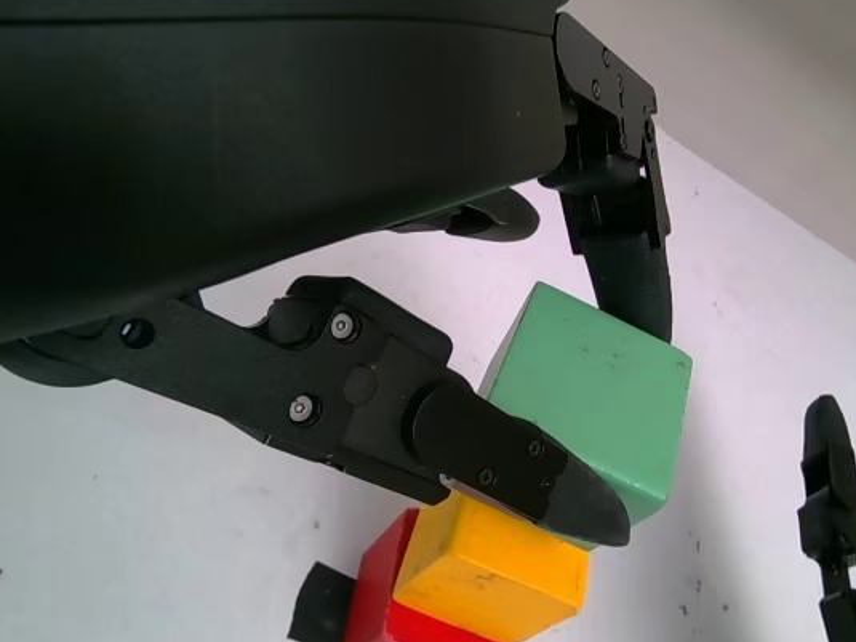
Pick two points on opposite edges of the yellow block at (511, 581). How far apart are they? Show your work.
True size ≈ 5.5 cm
Endpoints: (412, 541), (579, 609)
Size in pixels = √((579 - 412)² + (609 - 541)²) = 180 px
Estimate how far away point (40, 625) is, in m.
0.192
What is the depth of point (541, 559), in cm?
18.1
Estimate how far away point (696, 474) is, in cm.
35.8
